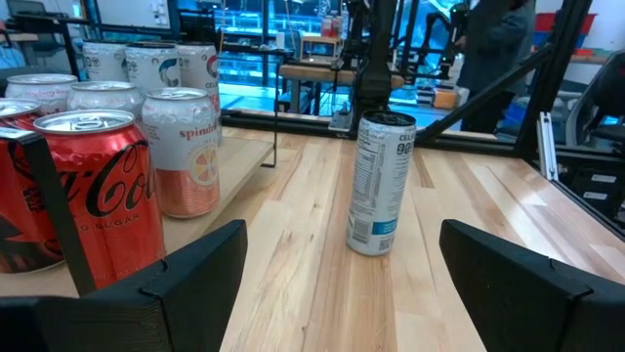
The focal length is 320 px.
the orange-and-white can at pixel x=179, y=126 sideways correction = Left by 13.2 cm
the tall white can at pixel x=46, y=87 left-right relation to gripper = Left
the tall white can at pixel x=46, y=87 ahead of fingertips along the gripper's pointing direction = 20.2 cm
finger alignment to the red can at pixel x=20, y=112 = Left by 20.2 cm and up by 2.6 cm
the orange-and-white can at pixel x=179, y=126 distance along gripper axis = 18.3 cm
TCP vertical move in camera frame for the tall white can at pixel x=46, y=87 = Up
